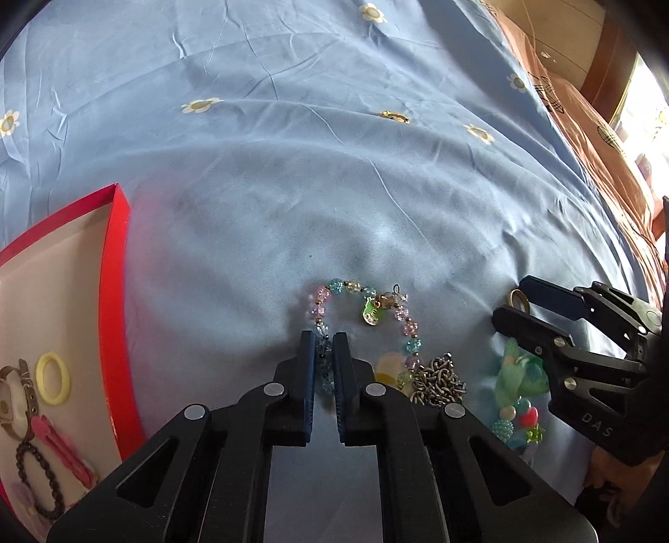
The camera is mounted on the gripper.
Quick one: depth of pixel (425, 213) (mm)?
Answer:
162
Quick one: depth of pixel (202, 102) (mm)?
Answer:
215
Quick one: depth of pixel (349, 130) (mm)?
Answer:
192
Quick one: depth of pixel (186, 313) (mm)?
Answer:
121
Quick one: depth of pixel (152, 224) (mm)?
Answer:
147
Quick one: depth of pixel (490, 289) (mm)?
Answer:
139
